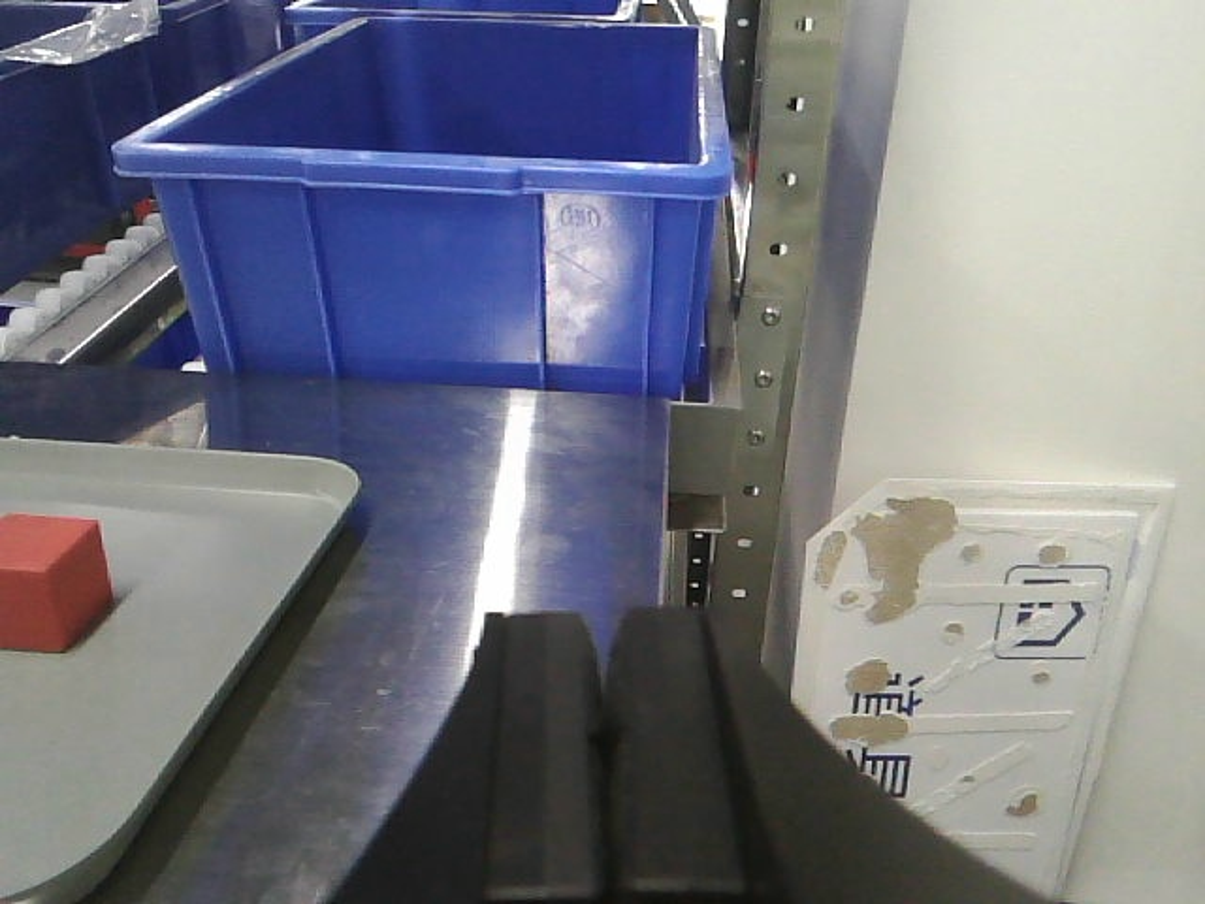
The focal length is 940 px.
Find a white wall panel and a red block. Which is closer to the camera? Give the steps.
White wall panel: at (980, 658), depth ≈ 84.4 cm
Red block: at (48, 581), depth ≈ 31.7 cm
Depths: 31.7 < 84.4
Closer to the camera: red block
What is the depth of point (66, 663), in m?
0.33
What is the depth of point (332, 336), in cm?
57.0
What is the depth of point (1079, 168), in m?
0.69
